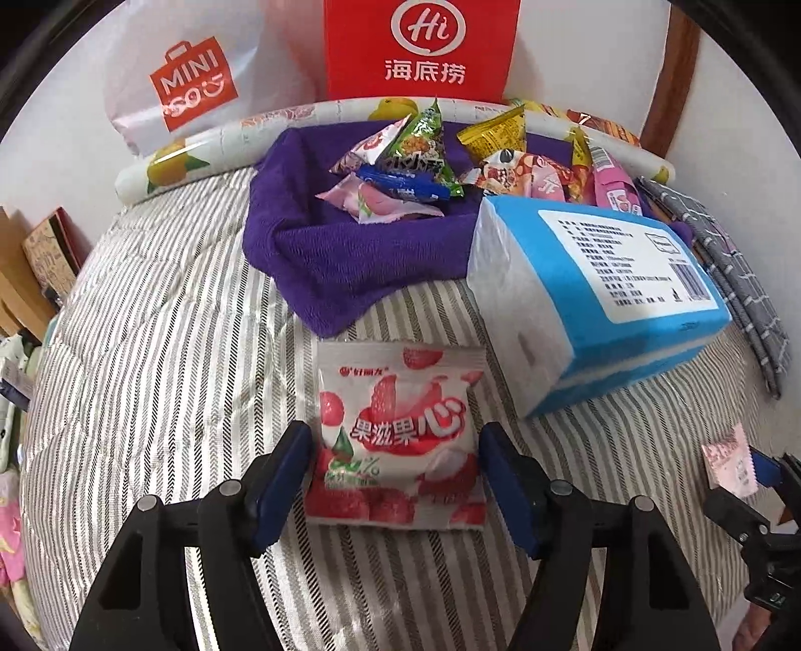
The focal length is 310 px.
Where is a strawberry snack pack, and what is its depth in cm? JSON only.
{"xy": [396, 462], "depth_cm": 10.0}
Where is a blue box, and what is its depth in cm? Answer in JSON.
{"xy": [590, 299], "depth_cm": 9.0}
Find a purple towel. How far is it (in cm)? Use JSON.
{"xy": [332, 265], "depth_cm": 13.6}
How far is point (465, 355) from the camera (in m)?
0.114
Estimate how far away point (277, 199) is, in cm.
15.2
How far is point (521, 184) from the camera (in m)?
0.163
